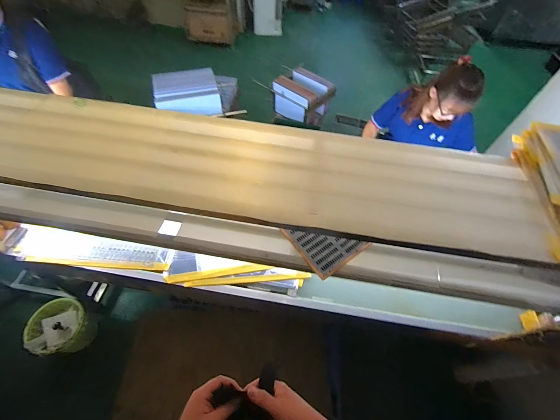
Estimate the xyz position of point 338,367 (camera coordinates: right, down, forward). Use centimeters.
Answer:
(30.2, 80.8, 138.6)

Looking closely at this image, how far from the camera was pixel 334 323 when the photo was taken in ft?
4.831

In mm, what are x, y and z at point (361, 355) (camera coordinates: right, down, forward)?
(421, 750, 1389)

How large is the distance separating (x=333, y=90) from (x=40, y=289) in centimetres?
226.4

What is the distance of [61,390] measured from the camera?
4.366 ft

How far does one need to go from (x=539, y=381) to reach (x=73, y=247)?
6.792ft

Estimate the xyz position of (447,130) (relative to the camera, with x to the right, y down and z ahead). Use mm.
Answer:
(763, -364, 1229)

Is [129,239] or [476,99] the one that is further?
[476,99]

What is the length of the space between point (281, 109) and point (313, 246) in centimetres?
162.7

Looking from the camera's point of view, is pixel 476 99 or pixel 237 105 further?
pixel 237 105

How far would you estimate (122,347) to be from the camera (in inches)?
58.47

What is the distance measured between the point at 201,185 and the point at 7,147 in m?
0.604

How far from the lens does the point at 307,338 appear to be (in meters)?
1.476

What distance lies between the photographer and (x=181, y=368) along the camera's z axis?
4.446 ft

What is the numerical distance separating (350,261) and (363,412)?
3.470 feet

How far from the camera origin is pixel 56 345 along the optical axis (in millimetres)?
1237

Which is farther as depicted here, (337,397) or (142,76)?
(142,76)

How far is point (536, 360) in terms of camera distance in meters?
1.148

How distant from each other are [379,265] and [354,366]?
945 millimetres

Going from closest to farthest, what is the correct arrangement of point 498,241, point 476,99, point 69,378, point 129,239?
point 498,241
point 129,239
point 476,99
point 69,378

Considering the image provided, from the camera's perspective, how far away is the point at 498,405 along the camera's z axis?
1284 millimetres

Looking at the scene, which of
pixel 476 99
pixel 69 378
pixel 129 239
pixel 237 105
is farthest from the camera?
pixel 237 105

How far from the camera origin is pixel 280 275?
99.0cm
